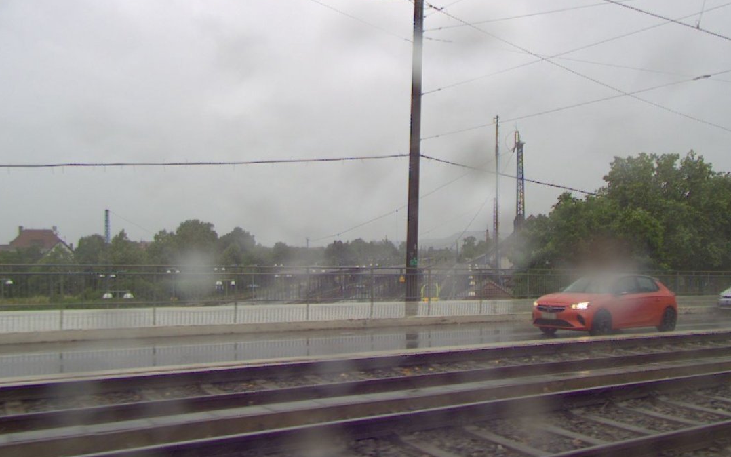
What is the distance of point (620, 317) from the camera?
15814mm

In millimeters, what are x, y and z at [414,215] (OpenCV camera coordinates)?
(1871, -451, 25605)

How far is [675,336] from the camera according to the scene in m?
12.5

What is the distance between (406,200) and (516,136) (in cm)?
2802

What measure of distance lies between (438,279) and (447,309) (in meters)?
5.65

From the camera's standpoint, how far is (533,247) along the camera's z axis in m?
37.4

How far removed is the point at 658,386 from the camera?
24.1 ft

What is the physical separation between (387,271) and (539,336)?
1267 cm

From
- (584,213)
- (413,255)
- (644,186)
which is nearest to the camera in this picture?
(413,255)

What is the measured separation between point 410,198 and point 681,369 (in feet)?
56.8

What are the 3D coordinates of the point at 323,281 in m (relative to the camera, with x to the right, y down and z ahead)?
(-1.48, 1.76, 23.06)

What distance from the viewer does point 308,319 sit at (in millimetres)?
17499

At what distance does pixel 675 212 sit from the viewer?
75.3 m

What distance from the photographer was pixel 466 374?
793 cm

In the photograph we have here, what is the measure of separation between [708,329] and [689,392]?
6.83 metres

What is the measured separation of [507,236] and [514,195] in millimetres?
10469

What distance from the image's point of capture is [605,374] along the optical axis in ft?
25.9

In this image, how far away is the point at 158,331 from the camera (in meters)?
15.3

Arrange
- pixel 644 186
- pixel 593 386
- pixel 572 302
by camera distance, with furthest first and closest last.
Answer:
pixel 644 186, pixel 572 302, pixel 593 386

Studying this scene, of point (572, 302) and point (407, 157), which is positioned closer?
point (572, 302)

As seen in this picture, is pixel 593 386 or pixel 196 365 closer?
pixel 593 386

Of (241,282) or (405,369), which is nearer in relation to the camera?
(405,369)

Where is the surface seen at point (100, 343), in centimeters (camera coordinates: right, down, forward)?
(-590, 246, 1465)
